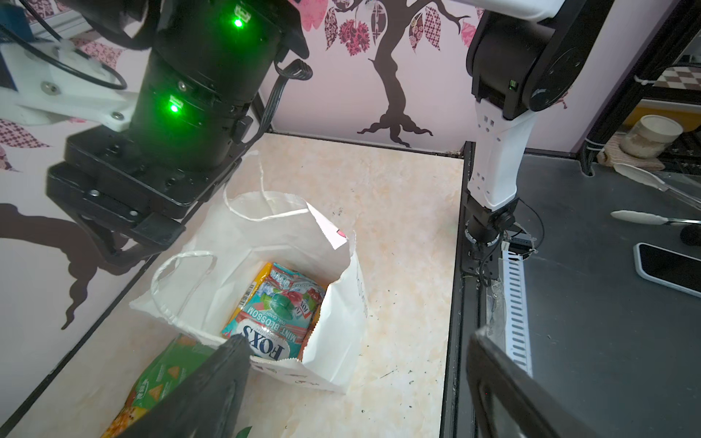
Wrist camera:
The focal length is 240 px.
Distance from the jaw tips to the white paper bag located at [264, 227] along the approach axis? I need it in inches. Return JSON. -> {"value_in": 11.0}
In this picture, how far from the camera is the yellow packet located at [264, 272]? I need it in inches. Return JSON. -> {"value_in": 18.3}
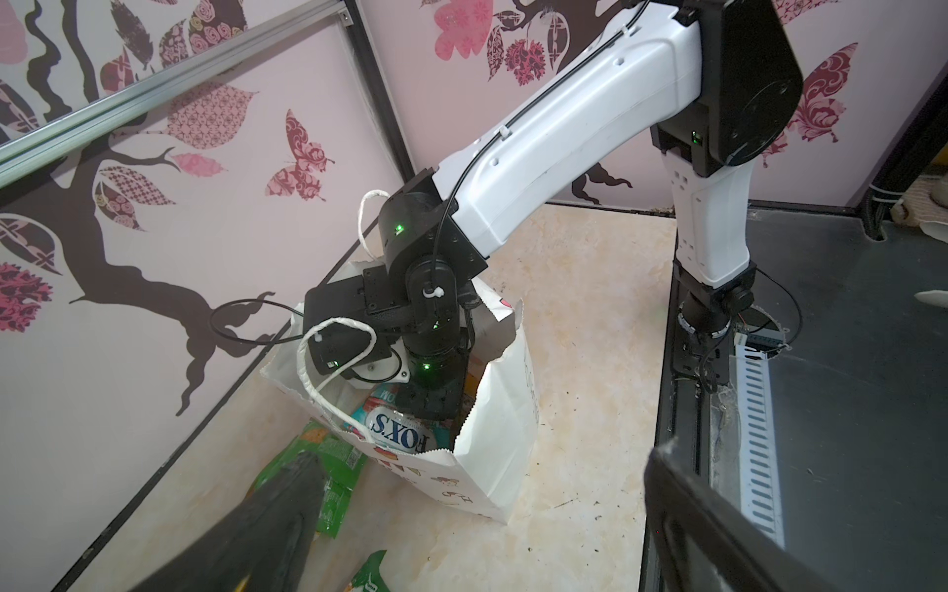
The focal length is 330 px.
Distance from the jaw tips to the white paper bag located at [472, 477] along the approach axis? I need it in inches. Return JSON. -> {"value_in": 4.2}
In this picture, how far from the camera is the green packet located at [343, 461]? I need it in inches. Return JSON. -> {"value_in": 18.1}
